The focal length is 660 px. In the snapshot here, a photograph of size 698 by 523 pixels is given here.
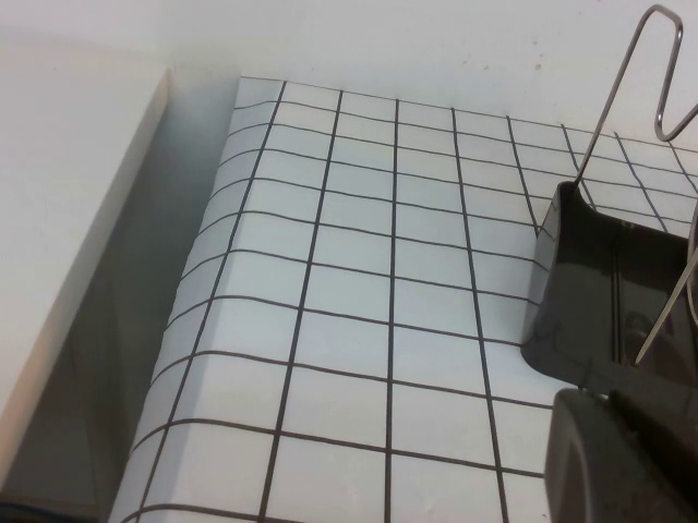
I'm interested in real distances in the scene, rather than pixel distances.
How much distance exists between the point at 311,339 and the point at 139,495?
0.12 metres

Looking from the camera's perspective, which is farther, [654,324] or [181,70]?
[181,70]

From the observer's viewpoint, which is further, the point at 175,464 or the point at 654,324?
the point at 654,324

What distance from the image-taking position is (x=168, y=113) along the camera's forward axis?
668 mm

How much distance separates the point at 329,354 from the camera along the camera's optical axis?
13.94 inches

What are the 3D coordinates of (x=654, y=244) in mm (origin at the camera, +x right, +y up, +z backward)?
(214, 18, -460)

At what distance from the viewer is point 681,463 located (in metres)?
0.09

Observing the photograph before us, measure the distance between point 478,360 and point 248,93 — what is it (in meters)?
0.37

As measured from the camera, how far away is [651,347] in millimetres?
394

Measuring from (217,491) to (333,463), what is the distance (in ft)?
0.17

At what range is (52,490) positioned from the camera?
100.9 cm

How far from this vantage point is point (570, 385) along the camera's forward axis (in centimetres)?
36.1

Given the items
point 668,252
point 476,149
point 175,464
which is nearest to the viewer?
point 175,464

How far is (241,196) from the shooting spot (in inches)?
18.57

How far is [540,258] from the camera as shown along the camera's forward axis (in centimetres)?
43.7

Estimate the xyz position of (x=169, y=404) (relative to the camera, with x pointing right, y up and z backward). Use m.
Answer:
(-0.086, -0.066, -0.325)

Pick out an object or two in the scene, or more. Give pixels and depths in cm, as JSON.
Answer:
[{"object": "pale ledge", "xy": [67, 206], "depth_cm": 44.0}]

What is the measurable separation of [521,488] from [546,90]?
43.2 centimetres
